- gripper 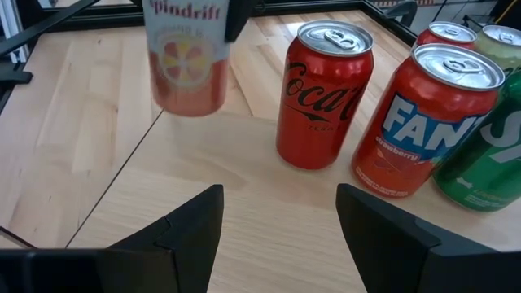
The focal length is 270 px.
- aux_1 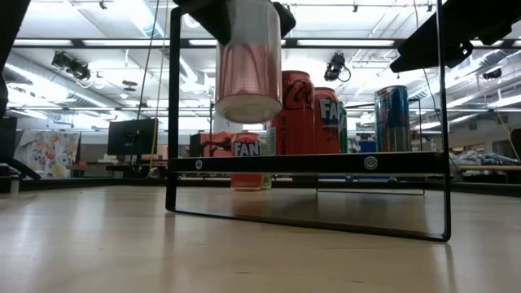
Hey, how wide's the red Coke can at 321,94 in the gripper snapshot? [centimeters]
6.0
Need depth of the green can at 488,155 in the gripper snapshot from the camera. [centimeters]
19.8
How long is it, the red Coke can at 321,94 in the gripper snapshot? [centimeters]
12.8
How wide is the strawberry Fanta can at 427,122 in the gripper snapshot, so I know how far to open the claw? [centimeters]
6.5
